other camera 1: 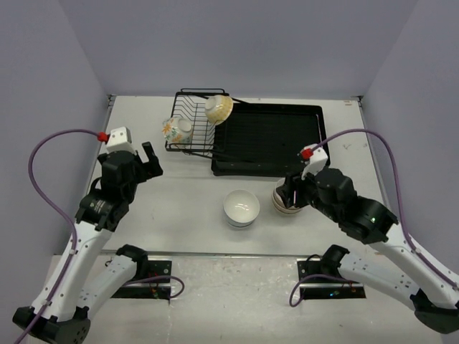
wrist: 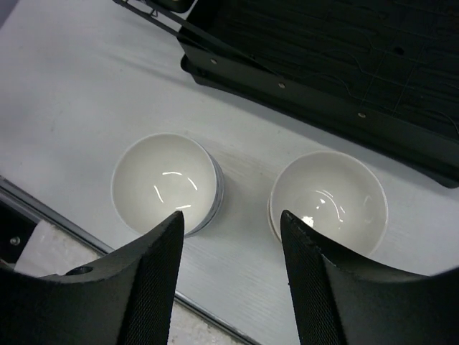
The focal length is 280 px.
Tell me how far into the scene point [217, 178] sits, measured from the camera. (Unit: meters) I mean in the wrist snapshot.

around 0.307 meters

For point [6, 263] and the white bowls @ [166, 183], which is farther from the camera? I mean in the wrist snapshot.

point [6, 263]

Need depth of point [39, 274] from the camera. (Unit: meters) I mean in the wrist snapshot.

around 0.434 meters

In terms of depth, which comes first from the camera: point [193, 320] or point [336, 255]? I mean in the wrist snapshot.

point [336, 255]

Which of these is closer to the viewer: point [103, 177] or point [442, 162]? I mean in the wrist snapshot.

point [442, 162]

